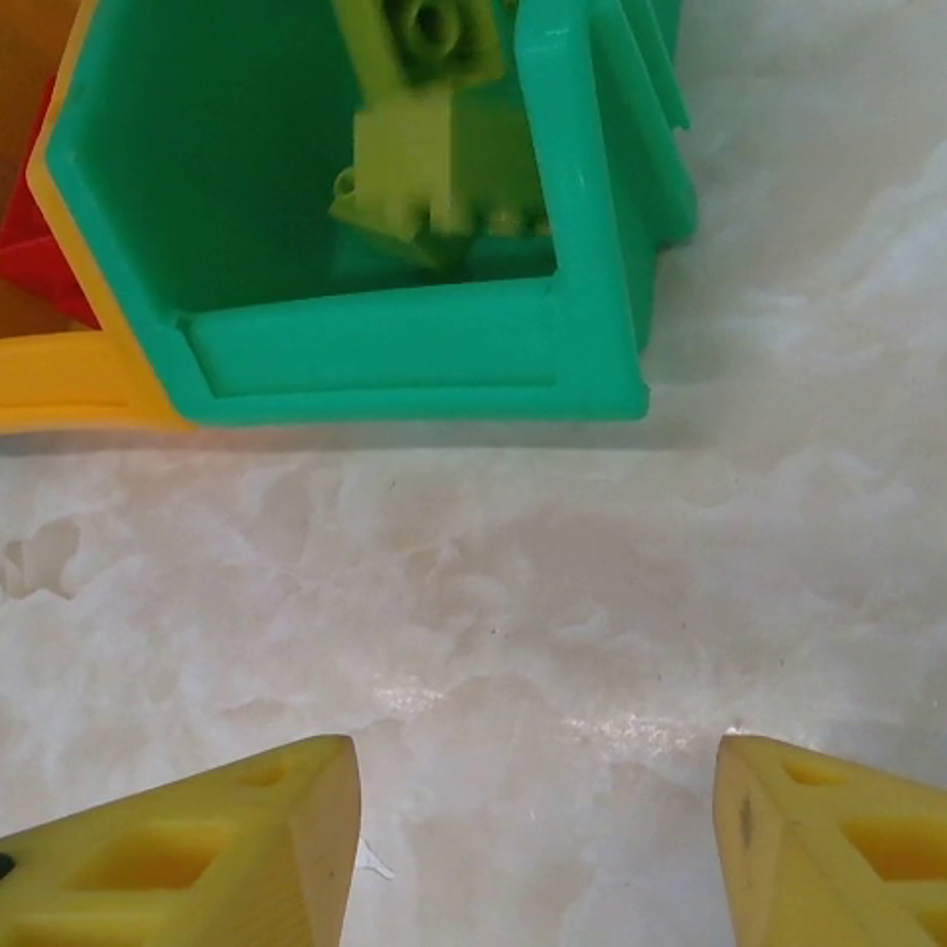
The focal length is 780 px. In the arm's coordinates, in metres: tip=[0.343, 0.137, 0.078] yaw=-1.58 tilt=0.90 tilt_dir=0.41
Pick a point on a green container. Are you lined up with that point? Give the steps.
Green container: at (202, 143)
Where the gripper would land if lowered straight down: (693, 769)
Gap right in the image ≈ -0.092 m
Gap up in the image ≈ 0.141 m
Image right, in the arm's axes = (cos(yaw), sin(yaw)) = (cos(-1.58), sin(-1.58)) = (-0.009, -1.000)
Image up, in the arm's axes = (-sin(yaw), cos(yaw)) = (1.000, -0.009)
Move = gap right · image right + gap up · image up = -0.092 · (-0.009, -1.000) + 0.141 · (1.000, -0.009) = (0.142, 0.091) m
Goal = tip + move = (0.343, 0.137) + (0.142, 0.091) = (0.485, 0.228) m
Distance to move = √(0.142² + 0.091²) = 0.169 m
Lined up (within 0.02 m)? 0.169 ≥ 0.02, so no
